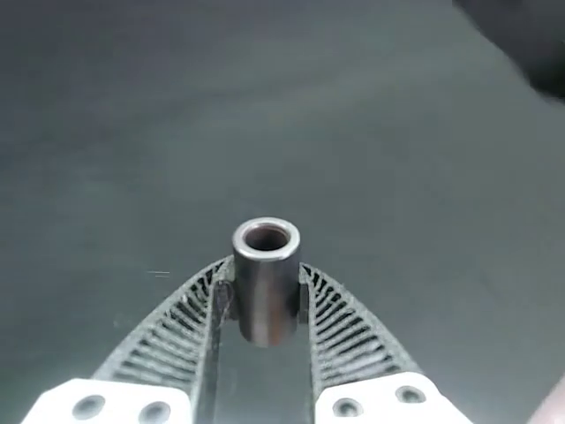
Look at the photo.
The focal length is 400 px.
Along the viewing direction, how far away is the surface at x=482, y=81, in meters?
about 0.390 m
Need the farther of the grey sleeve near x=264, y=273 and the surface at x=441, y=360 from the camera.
the surface at x=441, y=360
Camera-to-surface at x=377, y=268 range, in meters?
about 0.259 m
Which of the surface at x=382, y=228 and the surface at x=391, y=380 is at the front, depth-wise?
the surface at x=391, y=380
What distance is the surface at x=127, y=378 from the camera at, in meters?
about 0.083 m
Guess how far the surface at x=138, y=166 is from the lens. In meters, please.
about 0.250 m
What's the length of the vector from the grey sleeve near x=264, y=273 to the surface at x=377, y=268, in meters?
about 0.162 m
